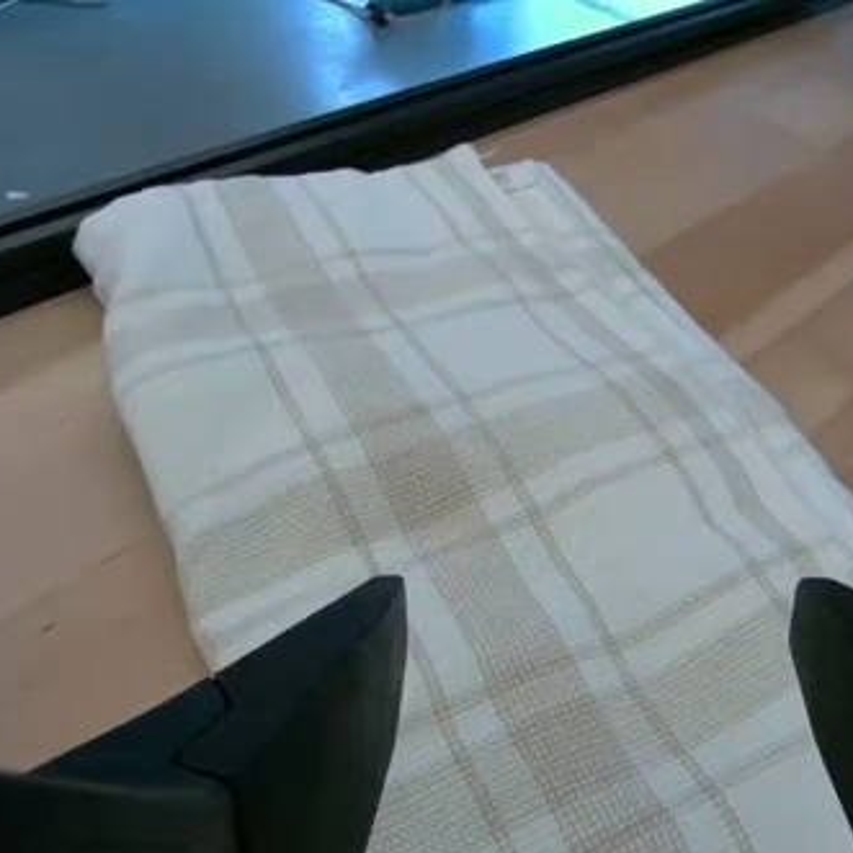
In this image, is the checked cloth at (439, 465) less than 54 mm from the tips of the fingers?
no
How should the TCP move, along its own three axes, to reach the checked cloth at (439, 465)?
left by 32 mm; down by 20 mm; forward by 116 mm
